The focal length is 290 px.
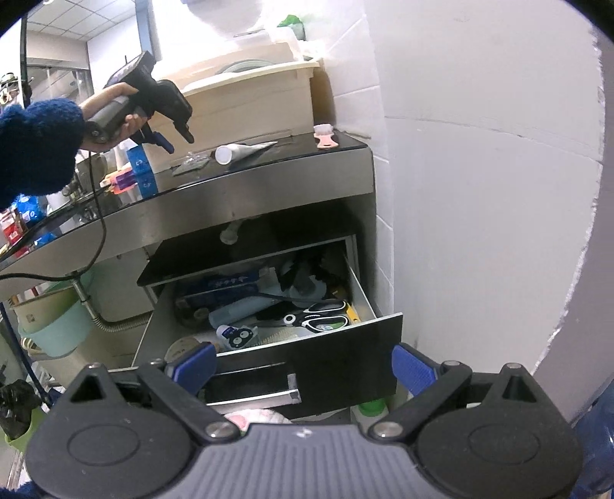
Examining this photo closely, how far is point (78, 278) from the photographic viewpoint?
2.199 feet

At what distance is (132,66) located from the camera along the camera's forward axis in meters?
0.217

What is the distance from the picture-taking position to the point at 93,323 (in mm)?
719

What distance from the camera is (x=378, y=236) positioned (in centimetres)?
43.6

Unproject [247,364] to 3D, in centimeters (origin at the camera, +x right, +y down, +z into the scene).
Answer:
(-7.5, 11.5, 34.5)

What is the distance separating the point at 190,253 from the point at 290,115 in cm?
33.2

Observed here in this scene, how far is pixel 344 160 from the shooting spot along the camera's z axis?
366 mm

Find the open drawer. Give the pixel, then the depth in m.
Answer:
(356, 345), 0.342 m

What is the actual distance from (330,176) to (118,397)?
36.4cm

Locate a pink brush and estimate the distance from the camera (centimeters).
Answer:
[326,137], 41.1 centimeters

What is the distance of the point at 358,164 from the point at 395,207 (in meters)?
0.083

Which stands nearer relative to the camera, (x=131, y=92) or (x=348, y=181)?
(x=131, y=92)

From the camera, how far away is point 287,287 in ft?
1.765

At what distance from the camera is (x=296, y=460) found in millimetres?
47

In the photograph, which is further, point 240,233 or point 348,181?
point 240,233

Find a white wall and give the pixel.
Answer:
(479,191)

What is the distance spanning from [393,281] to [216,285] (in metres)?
0.357

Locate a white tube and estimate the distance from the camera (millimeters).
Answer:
(245, 151), 392 millimeters

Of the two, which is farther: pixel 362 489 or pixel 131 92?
pixel 131 92

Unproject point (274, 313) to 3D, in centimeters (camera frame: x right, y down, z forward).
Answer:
(-6.1, 7.7, 54.9)

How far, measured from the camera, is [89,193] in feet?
2.168
